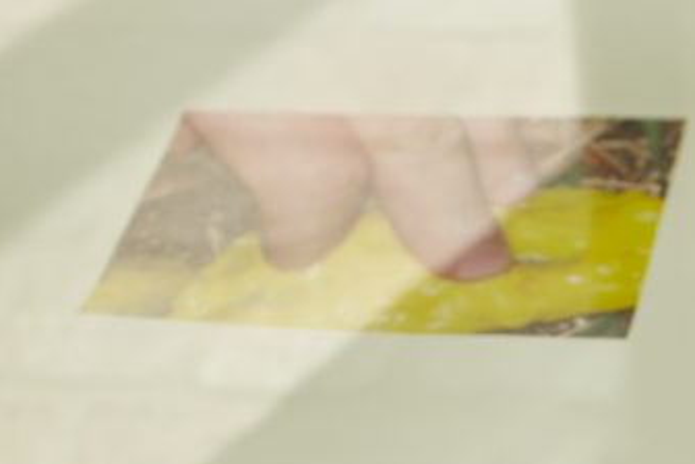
i need the depth for the photograph of hand at 396,224
[inches] Round it. -> 40
What is the distance between the camera and the spot at pixel 439,262, in inches? Round it. -> 39
The photograph of hand at 396,224 and the spot at pixel 331,77: distance, in inches? Round it. -> 3
Say how far the spot at pixel 685,313 is from the spot at pixel 439,262. [inches] Round it. -> 3
Depth to the spot at pixel 685,313, please. [inches] Round it. -> 38
